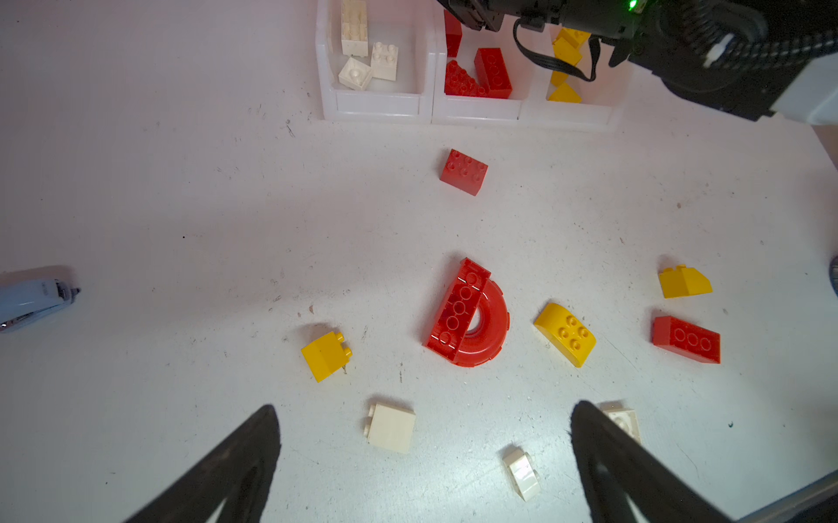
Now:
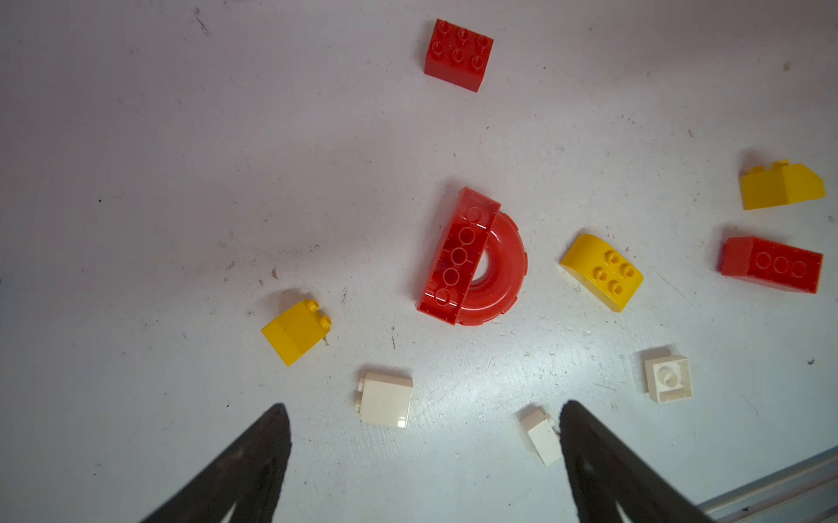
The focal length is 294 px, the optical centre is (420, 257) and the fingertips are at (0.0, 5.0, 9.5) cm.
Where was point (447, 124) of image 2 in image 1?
[454, 214]
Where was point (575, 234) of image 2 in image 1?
[544, 302]
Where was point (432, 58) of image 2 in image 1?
[446, 171]
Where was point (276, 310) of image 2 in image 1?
[308, 338]
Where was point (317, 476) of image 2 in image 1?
[319, 501]
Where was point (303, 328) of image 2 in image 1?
[333, 352]
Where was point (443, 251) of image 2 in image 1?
[447, 303]
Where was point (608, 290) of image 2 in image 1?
[570, 346]
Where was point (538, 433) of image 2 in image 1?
[518, 468]
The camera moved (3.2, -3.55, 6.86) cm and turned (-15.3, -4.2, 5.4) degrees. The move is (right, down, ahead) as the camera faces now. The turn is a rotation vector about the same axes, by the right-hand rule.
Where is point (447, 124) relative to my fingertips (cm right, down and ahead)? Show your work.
Match in image 1: (454, 214)
Lens distortion: small
Without the rotation = (454, 214) rotated by (15.3, 4.2, -5.4) degrees = (471, 123)
Parallax in x = 471 − 447 = 24 px
Pixels from centre = 471 − 420 = 51 px
Depth = (focal length × move right − pixels from centre × move ahead) ÷ parallax = (294 × 3.2 − 51 × 6.86) ÷ 24 = (940.8 − 349.86) ÷ 24 = 590.94 ÷ 24 = 24.6 cm
Right of the camera ≈ 2.3 cm
Down from the camera ≈ -10.4 cm
From the fingertips = (right, down, depth) − fingertips = (2.3, -10.4, 24.6) − (0.0, 5.0, 9.5) = (2.3, -15.4, 15.1) cm
If I closed now, would that point be between the fingertips? no
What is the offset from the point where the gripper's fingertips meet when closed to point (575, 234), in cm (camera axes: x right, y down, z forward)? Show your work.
Match in image 1: (544, 302)
Lens distortion: small, but non-square pixels can throw off triangulation
Depth ≈ 25.2 cm
Right of the camera ≈ 13.3 cm
Down from the camera ≈ -1.8 cm
From the fingertips = (right, down, depth) − fingertips = (13.3, -1.8, 25.2) − (0.0, 5.0, 9.5) = (13.3, -6.8, 15.7) cm
If I closed now, would that point be between the fingertips? no
